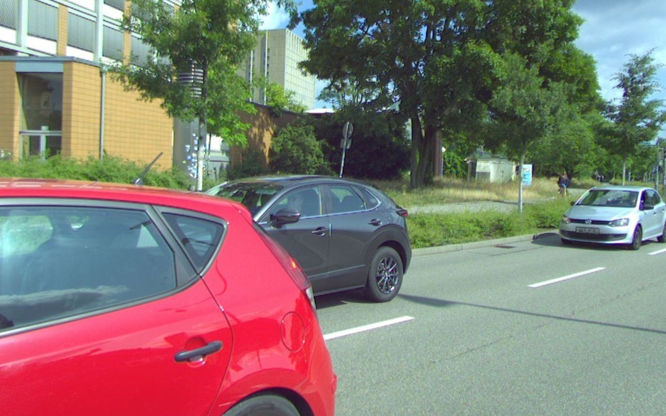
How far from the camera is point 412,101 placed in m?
27.9

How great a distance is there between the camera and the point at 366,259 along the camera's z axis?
22.9 feet

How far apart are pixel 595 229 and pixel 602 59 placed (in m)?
18.7

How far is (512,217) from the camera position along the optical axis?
15.8 meters

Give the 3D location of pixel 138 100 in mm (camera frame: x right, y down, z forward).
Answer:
(-3315, -1758, 9535)

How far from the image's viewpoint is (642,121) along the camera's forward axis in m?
26.3

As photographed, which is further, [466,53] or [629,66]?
[629,66]

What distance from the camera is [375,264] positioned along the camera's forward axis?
719 cm

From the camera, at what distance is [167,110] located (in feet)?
28.3

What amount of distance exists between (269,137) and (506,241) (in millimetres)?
23150

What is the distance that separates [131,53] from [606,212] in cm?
1113

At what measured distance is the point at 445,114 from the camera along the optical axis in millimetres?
27005

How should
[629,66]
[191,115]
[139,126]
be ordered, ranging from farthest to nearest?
[629,66] > [139,126] > [191,115]

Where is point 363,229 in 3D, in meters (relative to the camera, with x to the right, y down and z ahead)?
(0.35, 0.24, 7.02)

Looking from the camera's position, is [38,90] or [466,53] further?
[466,53]

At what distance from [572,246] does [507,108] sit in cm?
472

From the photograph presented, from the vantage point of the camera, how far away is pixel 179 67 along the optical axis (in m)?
8.58

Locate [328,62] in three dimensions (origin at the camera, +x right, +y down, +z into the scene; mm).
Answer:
(-269, -7569, 31133)

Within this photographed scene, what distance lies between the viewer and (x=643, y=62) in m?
26.5

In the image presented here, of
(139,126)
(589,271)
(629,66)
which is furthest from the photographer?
(629,66)

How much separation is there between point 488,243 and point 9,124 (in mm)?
17457

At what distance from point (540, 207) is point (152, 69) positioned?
1479 cm

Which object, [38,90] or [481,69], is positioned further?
[481,69]
